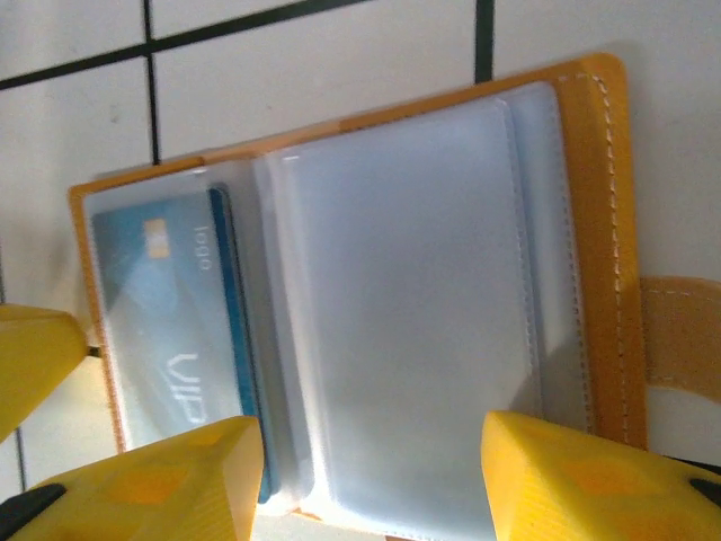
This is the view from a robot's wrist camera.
If a person nudged the blue credit card located at (174, 303) into line with the gripper, toward which side of the image would they nudge it?
right
Do the gripper's fingertips sit within 2 cm of the wallet located at (409, 269), measured in a straight line? Write 1 for yes and 0 for no.
0
